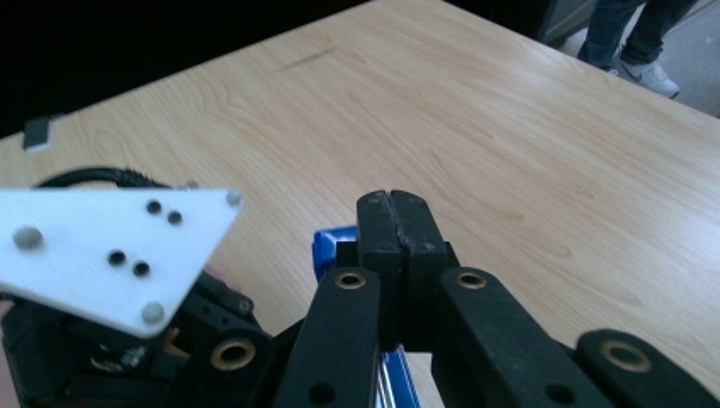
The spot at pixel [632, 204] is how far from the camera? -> 29.3 cm
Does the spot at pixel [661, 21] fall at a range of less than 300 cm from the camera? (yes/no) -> yes
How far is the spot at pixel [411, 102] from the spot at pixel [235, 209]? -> 28.5 cm
